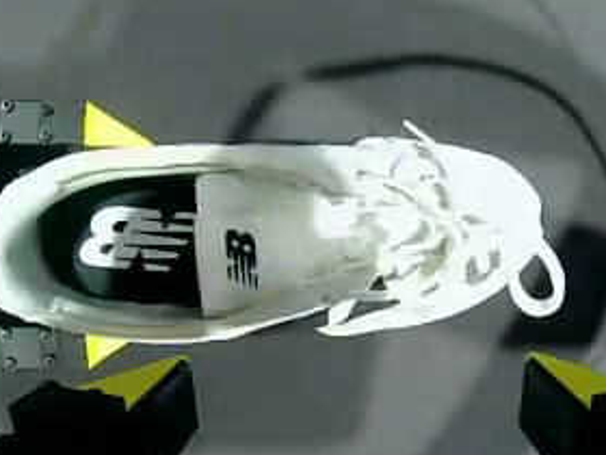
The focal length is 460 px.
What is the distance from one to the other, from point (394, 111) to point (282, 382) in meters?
0.18

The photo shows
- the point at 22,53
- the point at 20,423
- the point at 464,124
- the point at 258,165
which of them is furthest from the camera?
the point at 464,124

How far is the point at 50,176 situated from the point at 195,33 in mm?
144

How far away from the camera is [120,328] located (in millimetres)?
168

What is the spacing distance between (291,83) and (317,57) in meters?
0.02

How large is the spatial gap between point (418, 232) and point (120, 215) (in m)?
0.14

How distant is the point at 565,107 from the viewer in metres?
0.32

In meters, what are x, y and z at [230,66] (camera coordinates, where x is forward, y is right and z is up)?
(0.255, -0.044, 0.093)

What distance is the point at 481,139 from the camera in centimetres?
30.0

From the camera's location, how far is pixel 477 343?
1.003ft

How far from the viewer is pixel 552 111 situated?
1.041ft

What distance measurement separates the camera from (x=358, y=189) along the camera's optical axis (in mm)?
189

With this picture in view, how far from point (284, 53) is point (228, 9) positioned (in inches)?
1.75

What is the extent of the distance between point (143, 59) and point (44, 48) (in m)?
0.06

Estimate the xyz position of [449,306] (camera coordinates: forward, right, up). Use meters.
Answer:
(0.244, 0.081, -0.045)

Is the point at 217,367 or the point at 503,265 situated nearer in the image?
the point at 503,265

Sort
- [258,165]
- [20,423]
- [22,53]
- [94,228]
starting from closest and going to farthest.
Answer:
1. [20,423]
2. [258,165]
3. [94,228]
4. [22,53]

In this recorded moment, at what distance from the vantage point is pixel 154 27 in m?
0.24

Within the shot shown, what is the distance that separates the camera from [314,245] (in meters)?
0.18

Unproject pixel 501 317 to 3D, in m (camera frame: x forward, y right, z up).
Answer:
(0.310, 0.144, -0.068)

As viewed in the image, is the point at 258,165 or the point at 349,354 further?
the point at 349,354

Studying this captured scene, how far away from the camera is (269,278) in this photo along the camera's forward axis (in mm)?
171

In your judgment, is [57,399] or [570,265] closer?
[57,399]
